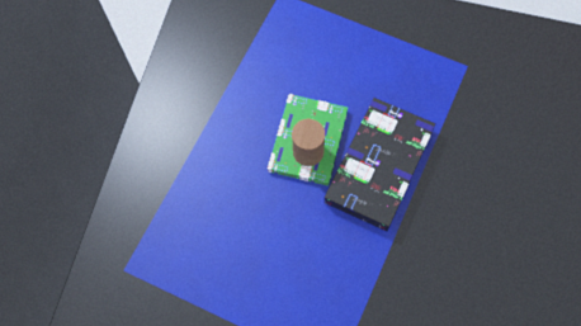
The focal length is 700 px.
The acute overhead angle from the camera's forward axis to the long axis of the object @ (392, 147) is 29 degrees.
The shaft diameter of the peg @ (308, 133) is 45 millimetres.
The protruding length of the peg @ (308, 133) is 65 millimetres.
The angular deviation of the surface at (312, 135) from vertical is 90 degrees.
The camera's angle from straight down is 21 degrees.
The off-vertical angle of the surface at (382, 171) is 90 degrees.
